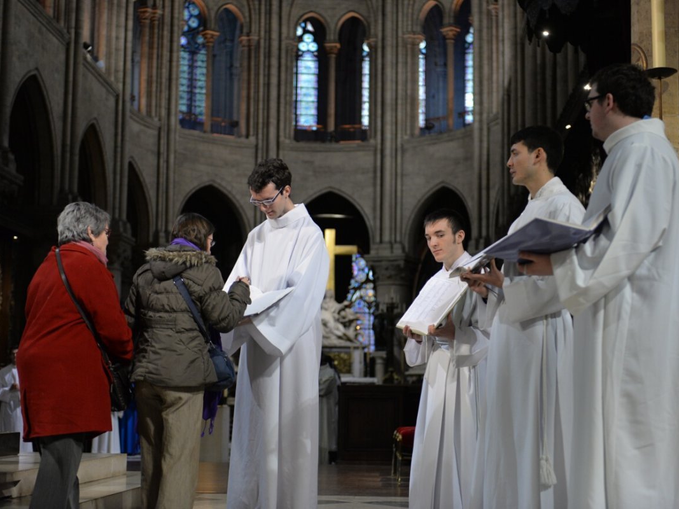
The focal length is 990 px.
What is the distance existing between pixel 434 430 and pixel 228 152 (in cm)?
2063

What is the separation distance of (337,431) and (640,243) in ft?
40.6

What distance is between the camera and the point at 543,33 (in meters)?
8.06

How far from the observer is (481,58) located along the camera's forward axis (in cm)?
2359

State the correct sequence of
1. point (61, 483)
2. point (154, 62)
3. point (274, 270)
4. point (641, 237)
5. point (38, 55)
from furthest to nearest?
1. point (154, 62)
2. point (38, 55)
3. point (274, 270)
4. point (61, 483)
5. point (641, 237)

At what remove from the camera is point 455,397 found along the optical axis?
5377mm

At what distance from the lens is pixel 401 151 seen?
82.8ft

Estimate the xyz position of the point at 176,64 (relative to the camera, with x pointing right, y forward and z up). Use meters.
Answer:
(-4.04, 24.67, 4.71)

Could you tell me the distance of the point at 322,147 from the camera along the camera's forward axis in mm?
25865

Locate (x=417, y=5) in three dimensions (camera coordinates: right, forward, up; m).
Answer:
(1.99, 25.50, 6.40)

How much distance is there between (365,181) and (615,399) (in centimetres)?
2262

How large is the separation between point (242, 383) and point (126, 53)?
733 inches

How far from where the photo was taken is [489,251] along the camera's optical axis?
349cm

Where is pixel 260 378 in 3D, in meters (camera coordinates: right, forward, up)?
(-0.39, 4.91, -0.61)

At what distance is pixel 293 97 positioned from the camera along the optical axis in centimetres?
2631

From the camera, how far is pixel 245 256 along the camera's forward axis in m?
5.27

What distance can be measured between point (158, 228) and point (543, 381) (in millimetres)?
20757

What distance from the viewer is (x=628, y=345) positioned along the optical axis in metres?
3.15

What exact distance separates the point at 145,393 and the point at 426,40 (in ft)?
76.5

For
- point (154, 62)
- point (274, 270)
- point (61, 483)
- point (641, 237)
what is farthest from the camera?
point (154, 62)

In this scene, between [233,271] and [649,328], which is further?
[233,271]

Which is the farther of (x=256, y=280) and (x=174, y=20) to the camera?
(x=174, y=20)
